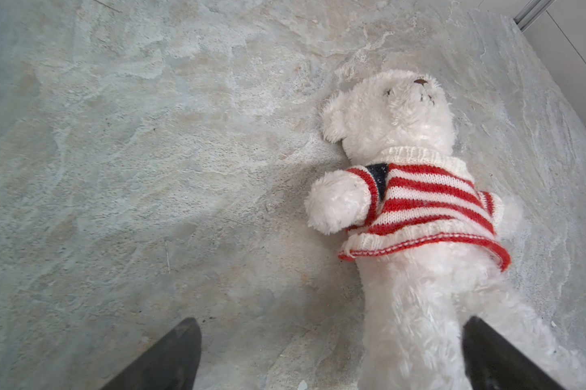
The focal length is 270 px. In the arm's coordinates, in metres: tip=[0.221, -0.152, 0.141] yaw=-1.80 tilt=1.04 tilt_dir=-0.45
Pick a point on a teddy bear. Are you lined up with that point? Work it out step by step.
Teddy bear: pixel (396, 115)
Going straight down, the gripper lands at: (262, 342)
Error right in the image ≈ 0.089 m
Error up in the image ≈ 0.169 m
Image right, in the arm's axes = (cos(yaw), sin(yaw)) = (cos(-1.80), sin(-1.80)) = (-0.227, -0.974)
Image up, in the arm's axes = (-sin(yaw), cos(yaw)) = (0.974, -0.227)
Move = error right · image right + error up · image up = 0.089 · (-0.227, -0.974) + 0.169 · (0.974, -0.227) = (0.144, -0.125) m
Target = tip + move = (0.221, -0.152) + (0.144, -0.125) = (0.365, -0.277) m
Distance to move = √(0.144² + (-0.125)²) = 0.191 m
Lined up (within 0.02 m)? 0.191 ≥ 0.02, so no
